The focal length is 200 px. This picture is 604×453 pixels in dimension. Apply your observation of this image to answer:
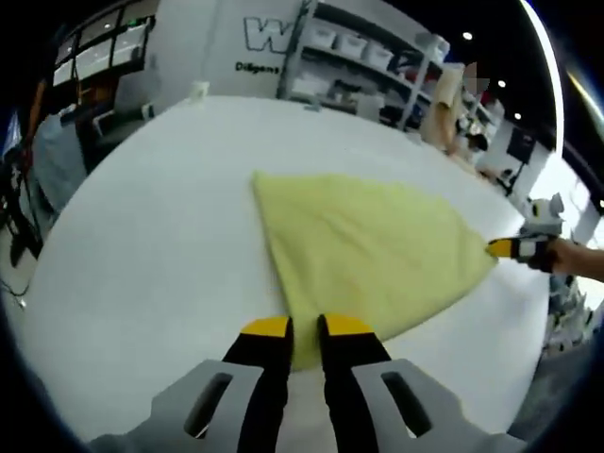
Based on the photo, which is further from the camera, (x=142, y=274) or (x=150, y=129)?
(x=150, y=129)

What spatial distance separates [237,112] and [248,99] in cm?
26.8

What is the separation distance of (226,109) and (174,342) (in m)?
0.61

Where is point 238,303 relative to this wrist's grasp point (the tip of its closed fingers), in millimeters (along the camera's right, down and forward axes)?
(-46, 3, 6)

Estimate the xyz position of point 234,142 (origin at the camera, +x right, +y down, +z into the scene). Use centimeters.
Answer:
(-12.9, -15.4, 32.3)

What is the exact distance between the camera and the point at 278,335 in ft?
0.29

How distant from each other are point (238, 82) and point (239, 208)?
2.47m

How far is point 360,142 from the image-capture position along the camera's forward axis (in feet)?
1.68

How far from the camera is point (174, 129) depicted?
33.5cm

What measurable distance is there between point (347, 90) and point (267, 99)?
2.10 m

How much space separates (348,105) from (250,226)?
2.06m

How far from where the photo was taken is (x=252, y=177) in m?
0.25

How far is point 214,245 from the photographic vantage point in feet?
0.53

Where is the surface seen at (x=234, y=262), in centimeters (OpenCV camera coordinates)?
(-5.8, 2.8, 15.4)

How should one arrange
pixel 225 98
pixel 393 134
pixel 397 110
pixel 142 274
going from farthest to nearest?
pixel 397 110
pixel 393 134
pixel 225 98
pixel 142 274

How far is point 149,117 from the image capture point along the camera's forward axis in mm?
1133

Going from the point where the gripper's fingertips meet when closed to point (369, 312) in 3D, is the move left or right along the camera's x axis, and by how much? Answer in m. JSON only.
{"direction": "right", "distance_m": 0.050}

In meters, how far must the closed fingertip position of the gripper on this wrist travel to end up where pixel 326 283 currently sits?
0.03

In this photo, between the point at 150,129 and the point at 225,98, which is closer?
the point at 150,129

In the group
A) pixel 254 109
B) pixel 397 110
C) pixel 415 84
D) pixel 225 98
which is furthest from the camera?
pixel 397 110

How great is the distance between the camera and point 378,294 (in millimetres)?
152

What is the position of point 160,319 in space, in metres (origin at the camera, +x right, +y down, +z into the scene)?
(-0.101, 0.064, 0.102)

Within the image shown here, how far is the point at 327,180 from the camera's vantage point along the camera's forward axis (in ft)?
0.89

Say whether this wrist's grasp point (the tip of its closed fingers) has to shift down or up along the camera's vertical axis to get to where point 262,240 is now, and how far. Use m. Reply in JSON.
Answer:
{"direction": "up", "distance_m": 0.039}

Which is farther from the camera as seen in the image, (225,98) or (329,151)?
(225,98)

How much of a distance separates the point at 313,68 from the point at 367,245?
2641 mm

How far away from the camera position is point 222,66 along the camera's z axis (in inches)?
63.53
